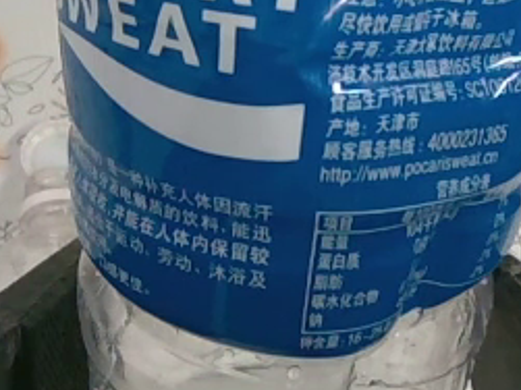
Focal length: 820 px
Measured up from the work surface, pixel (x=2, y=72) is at 0.0 centimeters.
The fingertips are 22.0 centimeters off the work surface.
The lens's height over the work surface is 36.6 centimeters.
